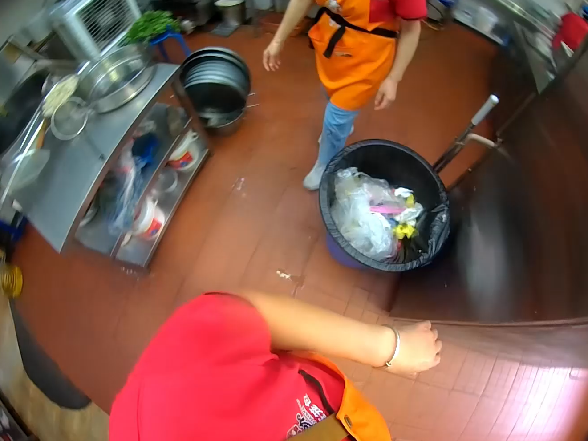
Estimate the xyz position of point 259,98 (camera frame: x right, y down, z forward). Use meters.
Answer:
(-0.231, -0.841, 1.747)

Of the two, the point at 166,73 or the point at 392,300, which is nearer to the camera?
the point at 166,73

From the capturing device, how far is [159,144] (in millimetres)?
1276

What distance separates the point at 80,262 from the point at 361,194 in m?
1.76

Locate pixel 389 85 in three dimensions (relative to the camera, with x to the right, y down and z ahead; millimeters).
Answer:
(351, -489, 864)

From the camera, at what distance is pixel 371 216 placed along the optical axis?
1092 mm

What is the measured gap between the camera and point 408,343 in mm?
335

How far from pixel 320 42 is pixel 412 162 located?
615 mm

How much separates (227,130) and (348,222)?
1032 millimetres

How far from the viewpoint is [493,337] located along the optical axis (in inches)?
37.23

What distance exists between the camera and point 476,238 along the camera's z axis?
920 millimetres

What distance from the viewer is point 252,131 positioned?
170.0 cm

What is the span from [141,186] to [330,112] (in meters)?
0.95

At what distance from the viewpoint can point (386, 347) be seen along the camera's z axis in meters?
0.32

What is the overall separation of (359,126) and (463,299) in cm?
112.4

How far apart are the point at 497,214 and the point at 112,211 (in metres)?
1.68

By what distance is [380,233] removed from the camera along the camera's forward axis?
104.9 centimetres

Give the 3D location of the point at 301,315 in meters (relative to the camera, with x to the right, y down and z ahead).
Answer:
(0.011, 0.126, 0.346)

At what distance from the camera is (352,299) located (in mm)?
1384
